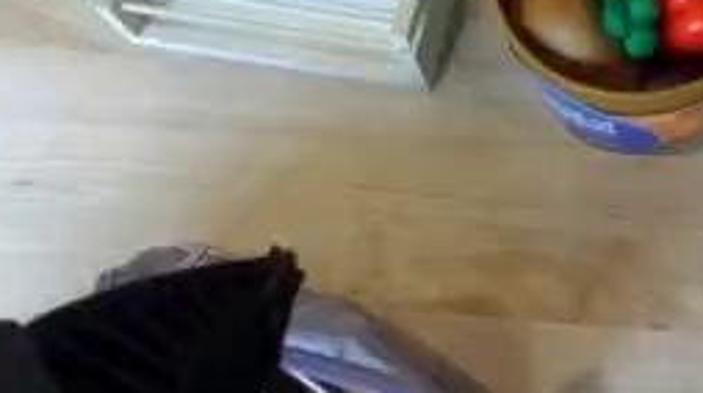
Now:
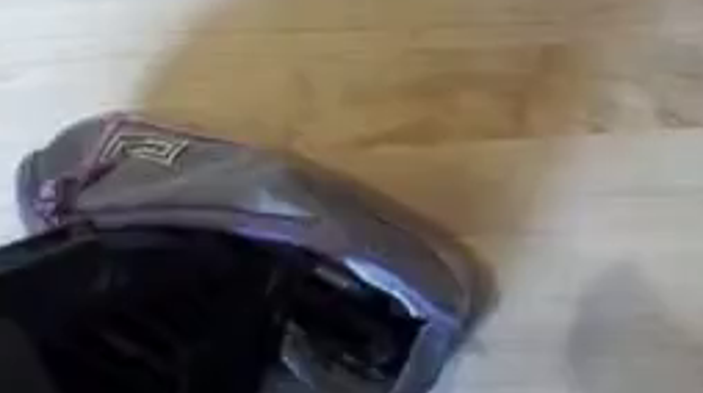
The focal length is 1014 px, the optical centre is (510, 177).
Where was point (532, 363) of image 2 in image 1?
out of view
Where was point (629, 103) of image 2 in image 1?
[693, 306]
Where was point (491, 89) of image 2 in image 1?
[559, 273]
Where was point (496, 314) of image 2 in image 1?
out of view
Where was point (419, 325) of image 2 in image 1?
out of view
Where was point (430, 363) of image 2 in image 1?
out of view
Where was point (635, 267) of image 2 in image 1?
out of view
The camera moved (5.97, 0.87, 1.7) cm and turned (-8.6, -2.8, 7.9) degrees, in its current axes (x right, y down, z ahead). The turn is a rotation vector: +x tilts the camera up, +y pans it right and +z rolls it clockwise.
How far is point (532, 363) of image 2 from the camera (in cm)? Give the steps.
Same point in image 1: out of view, so can't triangulate
Estimated depth ≈ 46.9 cm
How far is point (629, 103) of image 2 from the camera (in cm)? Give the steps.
Same point in image 1: (693, 306)
Lens distortion: small
Without the rotation = (693, 306) rotated by (8.6, 2.8, -7.9) degrees = (749, 124)
Disparity in x = 749 - 629 = 120 px
Pixels from centre = 749 - 510 = 239 px
Depth = (focal length · move right - pixels from centre · move ahead) / disparity = (1014 · 5.97 - 239 · 1.7) / 120 = (6053.58 - 406.3) / 120 = 5647.28 / 120 = 47.1 cm
